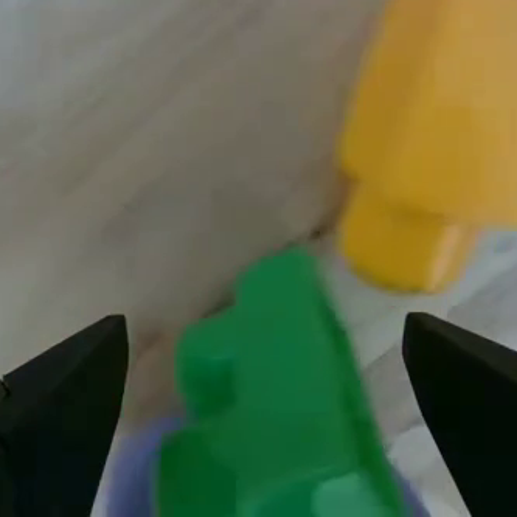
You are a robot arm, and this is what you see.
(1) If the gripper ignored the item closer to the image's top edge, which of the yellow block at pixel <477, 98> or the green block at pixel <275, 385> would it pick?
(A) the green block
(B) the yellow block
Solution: A
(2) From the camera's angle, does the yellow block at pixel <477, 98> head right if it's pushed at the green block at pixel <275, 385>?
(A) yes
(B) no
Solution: B
